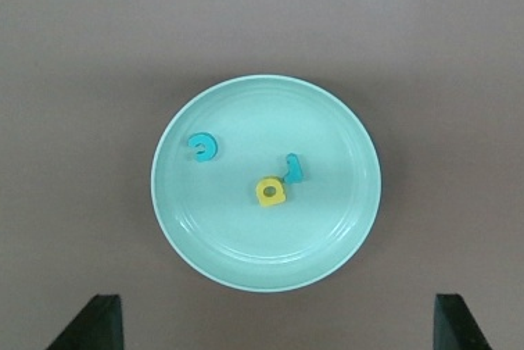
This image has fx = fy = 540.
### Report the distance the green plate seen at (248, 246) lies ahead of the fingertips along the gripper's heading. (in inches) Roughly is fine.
The approach-axis offset between the TCP and the green plate is 13 inches.

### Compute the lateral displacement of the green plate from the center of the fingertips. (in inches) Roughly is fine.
I need to move sideways to line up with the green plate, and the move is 2 inches to the left.

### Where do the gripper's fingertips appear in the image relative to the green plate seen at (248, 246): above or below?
The gripper's fingertips appear below the green plate seen at (248, 246) in the image.

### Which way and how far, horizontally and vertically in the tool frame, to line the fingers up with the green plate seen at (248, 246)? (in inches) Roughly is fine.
Aligning the claw with the green plate seen at (248, 246) in gripper coordinates takes 2 inches to the left and 4 inches down.

